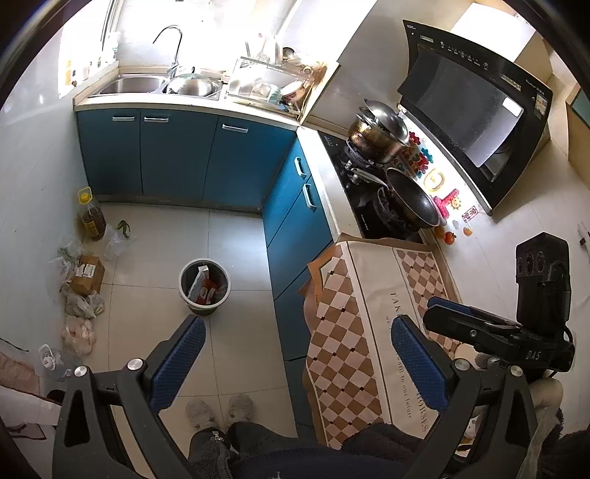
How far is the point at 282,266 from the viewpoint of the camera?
1079mm

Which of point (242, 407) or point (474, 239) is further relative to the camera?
point (242, 407)

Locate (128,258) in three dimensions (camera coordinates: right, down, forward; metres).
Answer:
(-0.948, 0.067, 1.014)

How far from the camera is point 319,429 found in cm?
55.2

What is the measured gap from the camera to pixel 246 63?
0.900 metres

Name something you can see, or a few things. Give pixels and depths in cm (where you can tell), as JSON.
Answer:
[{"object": "clear plastic bottle", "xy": [51, 359]}, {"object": "grey trash bin", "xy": [204, 286], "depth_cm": 97.8}, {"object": "checked cloth", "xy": [357, 314], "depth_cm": 55.3}, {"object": "cardboard box", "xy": [89, 275]}, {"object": "wok", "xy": [409, 202]}]

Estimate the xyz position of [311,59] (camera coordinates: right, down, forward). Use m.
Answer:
(0.075, -0.877, 0.768)

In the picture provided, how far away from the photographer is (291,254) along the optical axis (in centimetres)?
99.7

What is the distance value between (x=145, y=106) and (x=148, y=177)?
0.451 meters

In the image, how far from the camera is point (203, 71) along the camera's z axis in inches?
36.61

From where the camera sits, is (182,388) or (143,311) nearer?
(182,388)

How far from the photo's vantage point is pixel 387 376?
0.467 metres

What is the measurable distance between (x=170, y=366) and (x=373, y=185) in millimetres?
998

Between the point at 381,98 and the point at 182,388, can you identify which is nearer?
the point at 182,388

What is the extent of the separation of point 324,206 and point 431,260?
21.15 inches

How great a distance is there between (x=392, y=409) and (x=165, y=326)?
1.038m

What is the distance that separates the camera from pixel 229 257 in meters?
1.301

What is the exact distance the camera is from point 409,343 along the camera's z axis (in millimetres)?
80
